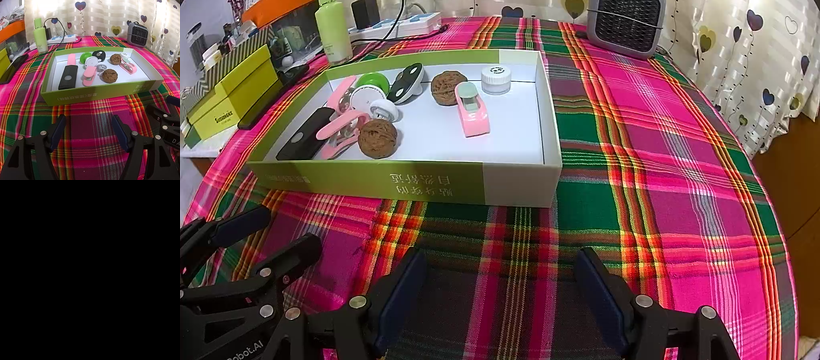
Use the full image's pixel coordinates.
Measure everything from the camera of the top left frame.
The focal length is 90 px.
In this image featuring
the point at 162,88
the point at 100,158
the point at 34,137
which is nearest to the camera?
the point at 34,137

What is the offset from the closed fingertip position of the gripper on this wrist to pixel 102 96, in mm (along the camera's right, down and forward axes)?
(21, -31, 6)

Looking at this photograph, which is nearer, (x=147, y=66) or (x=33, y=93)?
(x=33, y=93)

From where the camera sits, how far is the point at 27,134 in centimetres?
9.5

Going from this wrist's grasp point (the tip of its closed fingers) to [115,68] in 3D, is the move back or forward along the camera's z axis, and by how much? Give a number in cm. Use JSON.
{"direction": "forward", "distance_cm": 7.7}

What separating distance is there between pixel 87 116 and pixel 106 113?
0.030 m

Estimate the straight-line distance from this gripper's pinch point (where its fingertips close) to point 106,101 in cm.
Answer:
3.9

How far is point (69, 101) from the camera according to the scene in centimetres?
12.9

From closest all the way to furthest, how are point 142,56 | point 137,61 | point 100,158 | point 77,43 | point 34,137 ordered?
point 34,137 < point 100,158 < point 137,61 < point 142,56 < point 77,43

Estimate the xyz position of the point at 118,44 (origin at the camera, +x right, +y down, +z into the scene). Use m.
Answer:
(0.135, -0.220, 0.353)

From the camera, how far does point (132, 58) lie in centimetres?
23.8

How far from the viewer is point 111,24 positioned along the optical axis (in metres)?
0.429

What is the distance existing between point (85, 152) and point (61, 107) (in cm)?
7.8

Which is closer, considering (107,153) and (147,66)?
(107,153)

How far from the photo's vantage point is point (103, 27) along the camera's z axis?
438 mm

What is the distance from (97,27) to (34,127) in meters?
0.572

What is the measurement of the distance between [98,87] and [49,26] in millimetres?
557

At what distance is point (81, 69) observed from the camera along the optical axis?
7.73 inches

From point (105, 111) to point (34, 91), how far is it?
14.6 centimetres

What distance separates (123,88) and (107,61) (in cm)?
12.3

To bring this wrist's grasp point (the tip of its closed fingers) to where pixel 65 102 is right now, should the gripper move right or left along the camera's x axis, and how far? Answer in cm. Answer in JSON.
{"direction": "left", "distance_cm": 3.6}

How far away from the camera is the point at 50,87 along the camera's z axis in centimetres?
14.9

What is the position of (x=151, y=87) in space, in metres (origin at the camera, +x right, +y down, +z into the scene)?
(0.128, -0.008, 0.144)

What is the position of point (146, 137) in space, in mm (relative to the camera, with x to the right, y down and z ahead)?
(58, 48, 63)

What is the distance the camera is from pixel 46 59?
0.243m

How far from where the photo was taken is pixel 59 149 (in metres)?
0.088
